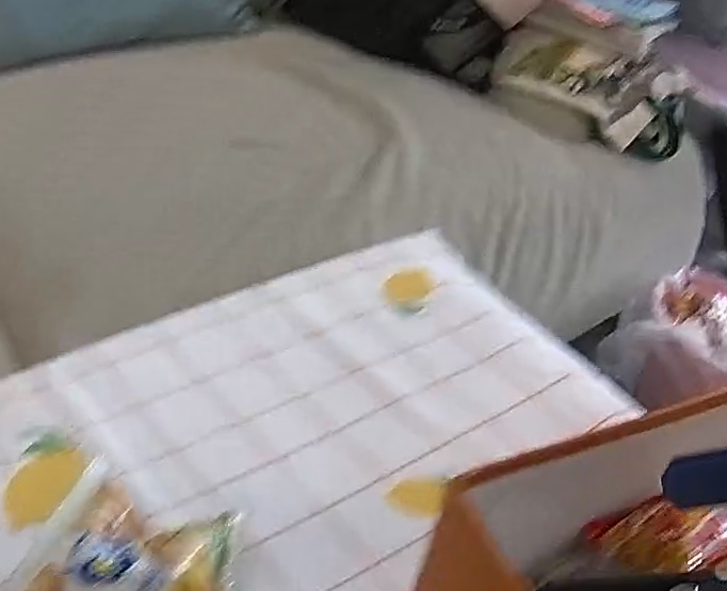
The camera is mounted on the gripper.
- How far away from the viewer does the surface at (568, 76) sit? Tell me briefly.
- The z-distance from the camera to the surface at (568, 76) is 40.8 inches.
- How far away from the viewer does the surface at (581, 262) sit? Tell me briefly.
- The z-distance from the camera to the surface at (581, 262) is 37.5 inches.
- How far away from the viewer does the surface at (311, 228) sit? Tell me briefly.
- The z-distance from the camera to the surface at (311, 228) is 27.6 inches.
- How far away from the viewer does the surface at (28, 373) sit? Tell me briefly.
- The z-distance from the camera to the surface at (28, 373) is 19.9 inches.
